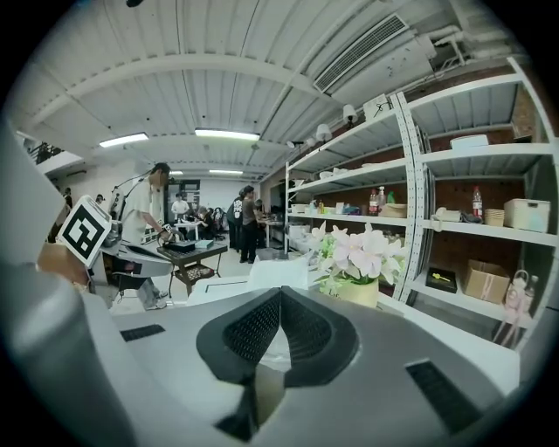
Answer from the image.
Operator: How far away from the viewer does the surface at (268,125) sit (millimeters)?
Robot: 2383
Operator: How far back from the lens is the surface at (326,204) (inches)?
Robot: 90.3
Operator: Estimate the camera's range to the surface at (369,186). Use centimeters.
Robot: 149.5
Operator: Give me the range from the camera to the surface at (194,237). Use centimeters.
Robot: 309.2
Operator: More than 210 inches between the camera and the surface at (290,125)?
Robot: No
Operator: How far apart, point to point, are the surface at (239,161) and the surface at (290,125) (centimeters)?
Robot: 266.1
